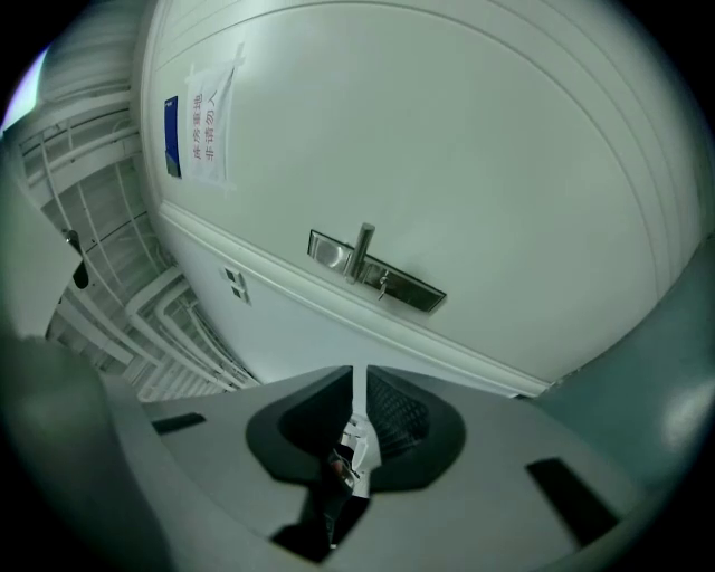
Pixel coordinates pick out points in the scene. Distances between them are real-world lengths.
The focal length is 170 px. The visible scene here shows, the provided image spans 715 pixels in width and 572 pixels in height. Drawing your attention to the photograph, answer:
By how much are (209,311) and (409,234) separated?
61.55 inches

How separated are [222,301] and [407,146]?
3.615 ft

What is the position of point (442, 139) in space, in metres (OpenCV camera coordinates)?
(0.117, -0.208, 0.180)

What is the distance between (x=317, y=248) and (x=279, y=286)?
206 mm

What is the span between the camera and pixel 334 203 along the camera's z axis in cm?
29.5

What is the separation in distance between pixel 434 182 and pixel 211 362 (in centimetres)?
248.9

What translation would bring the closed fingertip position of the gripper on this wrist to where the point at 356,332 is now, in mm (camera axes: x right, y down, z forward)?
(-5, 96, 416)

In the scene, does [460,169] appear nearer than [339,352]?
Yes

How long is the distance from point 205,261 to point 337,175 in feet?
2.505

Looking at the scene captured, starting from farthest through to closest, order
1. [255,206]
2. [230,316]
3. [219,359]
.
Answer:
[219,359], [230,316], [255,206]

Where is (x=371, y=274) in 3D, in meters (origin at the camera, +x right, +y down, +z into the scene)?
(0.023, -0.024, 0.359)

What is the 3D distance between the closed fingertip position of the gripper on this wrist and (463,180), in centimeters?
28.5

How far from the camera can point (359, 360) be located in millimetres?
666

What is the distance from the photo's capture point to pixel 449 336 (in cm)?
42.4

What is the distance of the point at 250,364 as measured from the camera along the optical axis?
1899 mm

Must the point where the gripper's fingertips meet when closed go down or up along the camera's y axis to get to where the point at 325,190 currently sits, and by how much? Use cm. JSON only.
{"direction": "up", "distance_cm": 22.8}

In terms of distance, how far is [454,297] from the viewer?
34.4 centimetres

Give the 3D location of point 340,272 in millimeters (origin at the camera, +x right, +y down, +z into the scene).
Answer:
(-48, -31, 390)

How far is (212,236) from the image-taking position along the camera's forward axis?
18.07 inches

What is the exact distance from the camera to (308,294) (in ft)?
1.530

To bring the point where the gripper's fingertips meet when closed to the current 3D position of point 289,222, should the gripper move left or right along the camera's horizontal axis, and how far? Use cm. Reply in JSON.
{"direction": "left", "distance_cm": 15.2}

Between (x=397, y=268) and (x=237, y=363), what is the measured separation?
2.922 meters

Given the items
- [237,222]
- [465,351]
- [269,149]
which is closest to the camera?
[269,149]

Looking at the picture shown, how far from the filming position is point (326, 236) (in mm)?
345

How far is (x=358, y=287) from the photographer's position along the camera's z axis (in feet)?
1.350

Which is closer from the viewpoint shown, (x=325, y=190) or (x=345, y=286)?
(x=325, y=190)

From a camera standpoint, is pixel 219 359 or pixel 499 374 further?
pixel 219 359
